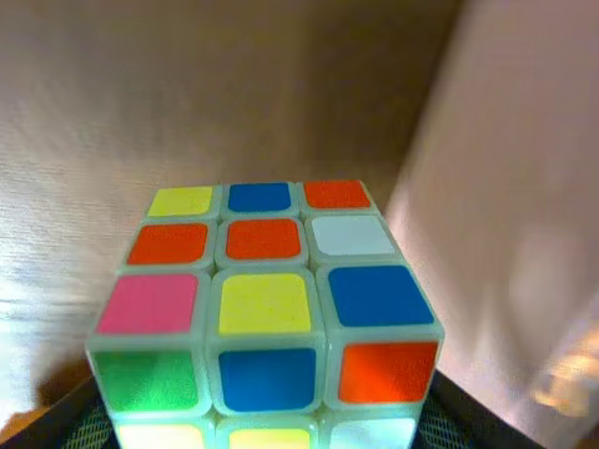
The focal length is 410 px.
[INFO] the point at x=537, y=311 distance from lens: 21 cm
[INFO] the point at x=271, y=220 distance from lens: 9 cm
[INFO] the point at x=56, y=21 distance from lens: 13 cm
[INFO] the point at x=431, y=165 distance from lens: 17 cm
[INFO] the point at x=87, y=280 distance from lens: 18 cm
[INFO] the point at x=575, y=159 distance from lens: 18 cm
